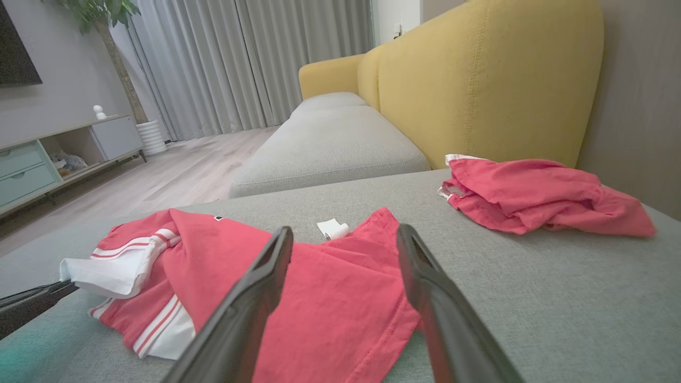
How far away does point (116,345) sit from the point where this was shot? Use centimetres.
=> About 21.8 cm
Estimate the camera's range to point (306,358). Use centimetres.
=> About 17.5 cm
For this image, determine the depth of point (433,290). Use centimetres.
=> About 7.5 cm
the depth at point (288,108)? Use centimetres.
=> About 351.1 cm
Of point (573,332) and point (334,102), which sits deeper in the scene?
=> Point (334,102)
how far is it point (116,345) to point (288,108)
Use centimetres.
=> About 366.1 cm
